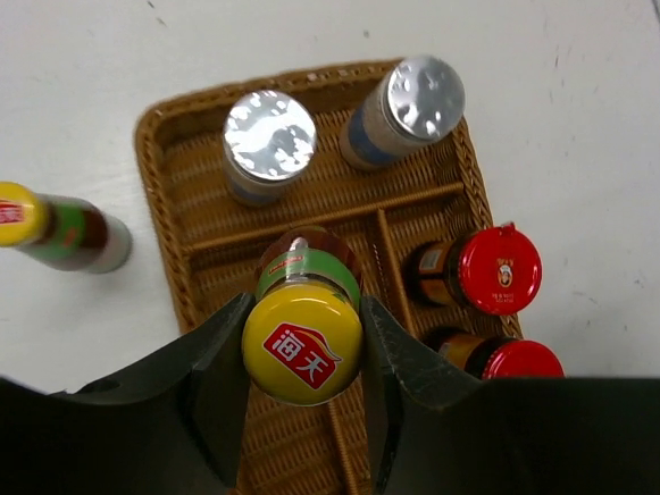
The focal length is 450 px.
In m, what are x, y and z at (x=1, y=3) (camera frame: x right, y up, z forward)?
(-0.292, 0.217, 0.393)

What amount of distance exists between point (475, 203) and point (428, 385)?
37.0 cm

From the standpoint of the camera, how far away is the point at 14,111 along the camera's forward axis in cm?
38.9

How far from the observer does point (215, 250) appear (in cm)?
38.8

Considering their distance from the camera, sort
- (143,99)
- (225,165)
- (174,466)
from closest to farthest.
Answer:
(174,466)
(225,165)
(143,99)

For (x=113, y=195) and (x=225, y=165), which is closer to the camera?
(x=225, y=165)

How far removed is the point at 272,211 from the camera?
430 millimetres

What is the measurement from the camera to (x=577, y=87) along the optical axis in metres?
0.530

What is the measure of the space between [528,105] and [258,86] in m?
0.317

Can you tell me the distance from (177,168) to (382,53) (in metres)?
0.246

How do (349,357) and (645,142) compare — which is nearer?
(349,357)

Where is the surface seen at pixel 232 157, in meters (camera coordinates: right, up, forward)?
(-0.061, 0.056, 0.277)

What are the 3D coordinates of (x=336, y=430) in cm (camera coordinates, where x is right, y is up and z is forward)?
(0.6, -15.5, 37.2)

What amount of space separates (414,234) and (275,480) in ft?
0.901

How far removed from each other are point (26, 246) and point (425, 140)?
25.2cm

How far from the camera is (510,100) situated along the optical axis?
508 mm

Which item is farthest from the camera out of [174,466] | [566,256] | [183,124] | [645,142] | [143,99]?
[645,142]

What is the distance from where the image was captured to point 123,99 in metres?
0.411

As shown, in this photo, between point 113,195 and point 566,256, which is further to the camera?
point 566,256

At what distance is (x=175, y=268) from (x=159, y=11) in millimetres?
256

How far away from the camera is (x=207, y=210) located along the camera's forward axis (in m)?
0.415

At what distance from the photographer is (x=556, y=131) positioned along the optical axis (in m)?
0.518

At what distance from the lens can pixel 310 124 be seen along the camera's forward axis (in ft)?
0.941
